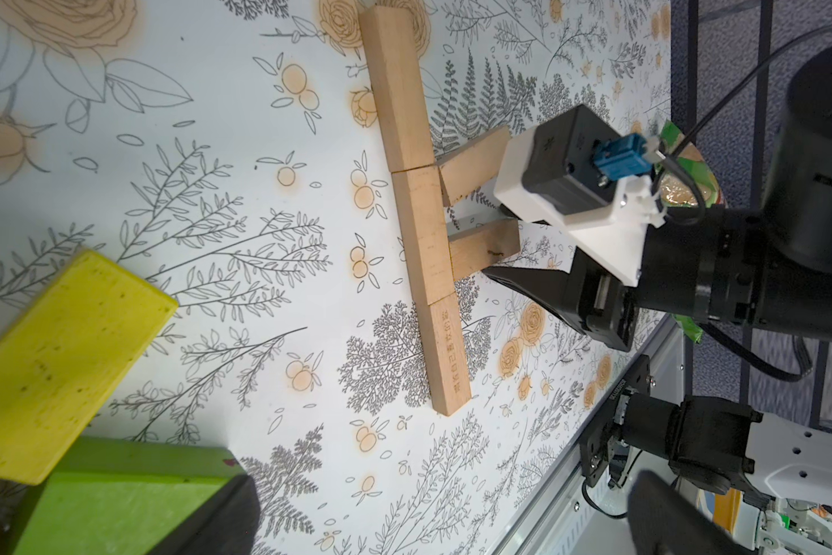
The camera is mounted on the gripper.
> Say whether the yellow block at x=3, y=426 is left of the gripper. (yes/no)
Yes.
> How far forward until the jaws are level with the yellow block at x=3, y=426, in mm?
12 mm.
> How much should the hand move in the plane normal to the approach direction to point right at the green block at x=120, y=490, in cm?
10.1 cm to the left, 2.4 cm down.
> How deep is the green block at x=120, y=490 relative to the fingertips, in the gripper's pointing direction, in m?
0.017 m.
